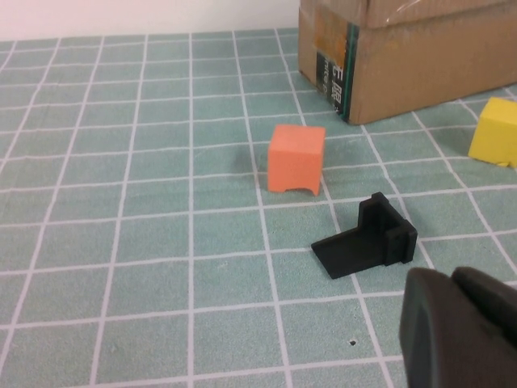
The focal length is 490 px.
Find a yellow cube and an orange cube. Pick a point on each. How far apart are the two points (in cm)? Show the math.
Yellow cube: at (494, 132), depth ≈ 35.5 cm
Orange cube: at (296, 158), depth ≈ 32.9 cm
Offset in the image plane ≈ 14.5 cm
Depth offset = 35.5 - 32.9 = 2.6 cm
Total distance = √(offset in the image plane² + depth offset²) = √(14.5² + 2.6²) = 14.7 cm
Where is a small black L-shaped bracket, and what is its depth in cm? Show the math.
Location: (367, 236)
Edges: (331, 278), (402, 217)
Span in the image = √((402 - 331)² + (278 - 217)²) = 94 px
Physical span ≈ 5.5 cm
Depth = focal length · physical span / span in the image = 490 · 5.5 / 94 = 28.7 cm
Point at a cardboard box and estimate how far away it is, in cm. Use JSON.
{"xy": [404, 56], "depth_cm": 38.3}
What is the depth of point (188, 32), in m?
0.571
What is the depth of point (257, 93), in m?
0.462
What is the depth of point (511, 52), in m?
0.429
